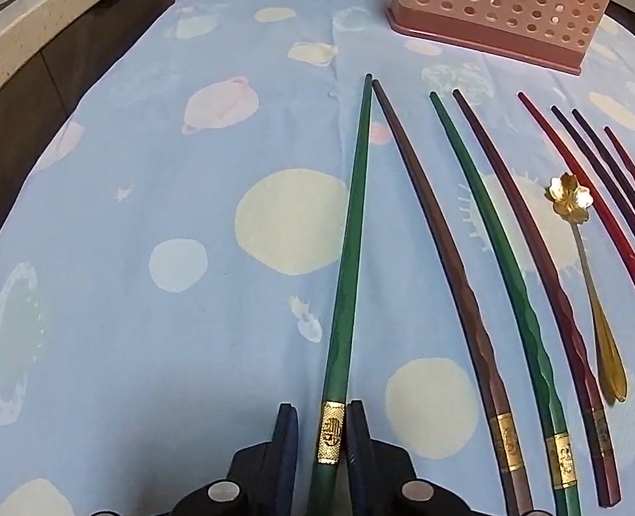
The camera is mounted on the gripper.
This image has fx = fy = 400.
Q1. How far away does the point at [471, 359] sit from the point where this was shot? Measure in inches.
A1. 5.2 inches from the camera.

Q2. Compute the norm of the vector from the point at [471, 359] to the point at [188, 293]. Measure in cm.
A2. Somewhere around 10.6 centimetres.

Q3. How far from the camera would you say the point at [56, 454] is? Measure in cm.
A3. About 10.6 centimetres from the camera.

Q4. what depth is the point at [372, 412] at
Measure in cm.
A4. Around 12.1 centimetres.

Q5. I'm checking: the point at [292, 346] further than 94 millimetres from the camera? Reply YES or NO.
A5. YES

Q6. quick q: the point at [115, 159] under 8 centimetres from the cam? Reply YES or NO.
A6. NO

